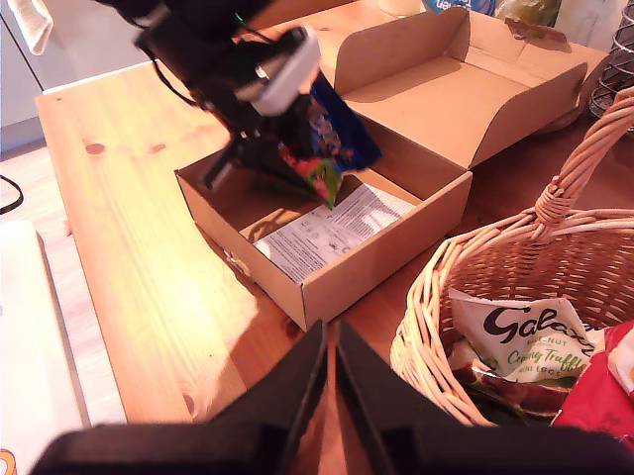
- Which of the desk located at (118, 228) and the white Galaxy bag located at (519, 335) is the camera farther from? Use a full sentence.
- Seen from the camera, of the desk located at (118, 228) and the white Galaxy bag located at (519, 335) the further one is the desk.
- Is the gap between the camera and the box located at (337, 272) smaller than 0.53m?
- Yep
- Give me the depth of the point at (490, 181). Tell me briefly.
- The point at (490, 181) sits 0.497m from the camera.
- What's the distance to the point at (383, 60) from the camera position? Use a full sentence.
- The distance from the camera to the point at (383, 60) is 0.534m.
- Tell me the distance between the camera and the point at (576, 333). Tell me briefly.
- The point at (576, 333) sits 0.295m from the camera.
